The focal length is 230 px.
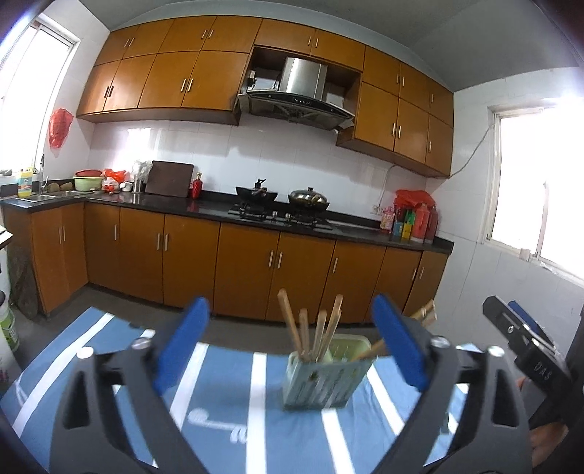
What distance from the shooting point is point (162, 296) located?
1401 millimetres

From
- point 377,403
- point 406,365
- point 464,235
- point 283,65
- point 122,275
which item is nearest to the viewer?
point 406,365

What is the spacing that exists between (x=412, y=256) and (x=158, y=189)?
2214mm

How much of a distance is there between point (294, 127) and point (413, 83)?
1.25 metres

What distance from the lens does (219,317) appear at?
155.1 cm

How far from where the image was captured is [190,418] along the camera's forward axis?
0.817ft

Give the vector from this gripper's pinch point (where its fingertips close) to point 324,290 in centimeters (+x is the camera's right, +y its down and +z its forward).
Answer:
(24.1, 33.8, 144.0)

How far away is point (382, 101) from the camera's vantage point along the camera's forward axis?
1509 millimetres

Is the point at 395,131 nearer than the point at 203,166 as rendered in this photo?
Yes

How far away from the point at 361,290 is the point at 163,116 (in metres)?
2.18

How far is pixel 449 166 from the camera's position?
1.73 meters

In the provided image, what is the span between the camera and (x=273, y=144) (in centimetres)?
183.3

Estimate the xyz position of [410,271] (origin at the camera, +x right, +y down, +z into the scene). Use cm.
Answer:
(98.9, 27.3, 165.6)

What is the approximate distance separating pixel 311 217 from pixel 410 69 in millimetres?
1764

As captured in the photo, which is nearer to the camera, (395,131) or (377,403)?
(377,403)

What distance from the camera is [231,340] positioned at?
134.0cm

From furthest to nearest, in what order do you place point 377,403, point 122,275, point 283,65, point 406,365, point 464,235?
1. point 464,235
2. point 283,65
3. point 122,275
4. point 377,403
5. point 406,365

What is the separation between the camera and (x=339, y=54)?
1358 mm

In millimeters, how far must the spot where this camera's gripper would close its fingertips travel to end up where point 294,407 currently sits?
325

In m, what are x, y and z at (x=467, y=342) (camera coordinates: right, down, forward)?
(1.466, 0.871, 1.273)

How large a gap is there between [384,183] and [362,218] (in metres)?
0.43

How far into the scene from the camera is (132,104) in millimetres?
1212

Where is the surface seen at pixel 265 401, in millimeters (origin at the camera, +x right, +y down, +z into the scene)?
(-47, 301, 331)

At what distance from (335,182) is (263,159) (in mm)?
686

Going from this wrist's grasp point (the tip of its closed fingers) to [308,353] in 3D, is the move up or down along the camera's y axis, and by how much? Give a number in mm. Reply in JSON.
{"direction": "down", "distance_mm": 121}

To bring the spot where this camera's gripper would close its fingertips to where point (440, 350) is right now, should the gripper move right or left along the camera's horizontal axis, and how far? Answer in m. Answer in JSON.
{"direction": "right", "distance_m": 0.062}

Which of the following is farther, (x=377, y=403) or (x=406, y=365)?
(x=377, y=403)
